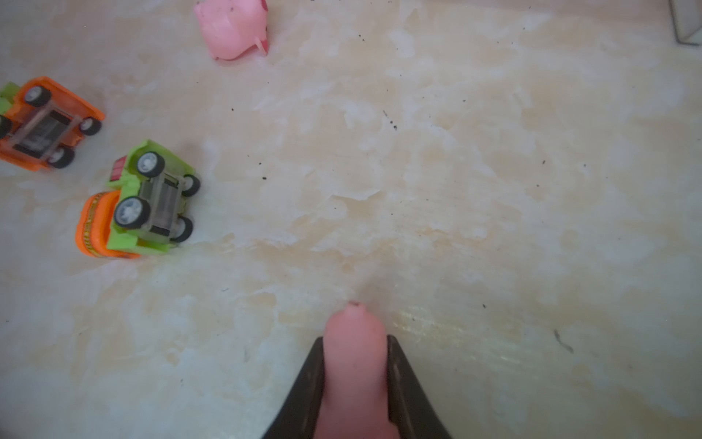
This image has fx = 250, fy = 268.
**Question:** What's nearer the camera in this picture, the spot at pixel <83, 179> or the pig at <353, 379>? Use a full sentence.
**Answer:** Checking the spot at pixel <83, 179> against the pig at <353, 379>, the one with less depth is the pig at <353, 379>.

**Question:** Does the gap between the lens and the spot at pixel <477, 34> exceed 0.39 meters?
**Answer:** no

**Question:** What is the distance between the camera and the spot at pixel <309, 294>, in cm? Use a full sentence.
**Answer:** Relative to the camera, the spot at pixel <309, 294> sits at a depth of 11.5 centimeters.

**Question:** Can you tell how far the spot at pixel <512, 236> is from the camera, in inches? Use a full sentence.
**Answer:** The distance from the camera to the spot at pixel <512, 236> is 4.6 inches.

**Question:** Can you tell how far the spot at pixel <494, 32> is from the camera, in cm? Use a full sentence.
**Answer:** From the viewpoint of this photo, the spot at pixel <494, 32> is 15.7 centimeters away.

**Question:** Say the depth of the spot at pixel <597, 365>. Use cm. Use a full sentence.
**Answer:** The spot at pixel <597, 365> lies at roughly 9.9 centimeters from the camera.

